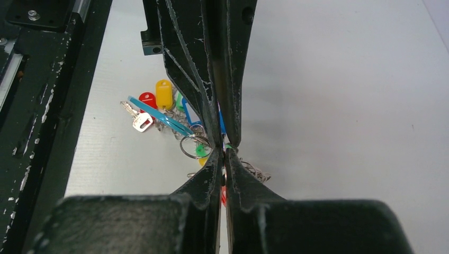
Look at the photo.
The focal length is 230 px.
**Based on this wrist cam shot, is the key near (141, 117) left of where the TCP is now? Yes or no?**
yes

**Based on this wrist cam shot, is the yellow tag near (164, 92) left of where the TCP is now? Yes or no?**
yes

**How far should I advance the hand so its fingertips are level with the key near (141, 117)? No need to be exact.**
119 mm

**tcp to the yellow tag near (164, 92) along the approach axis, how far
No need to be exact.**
157 mm

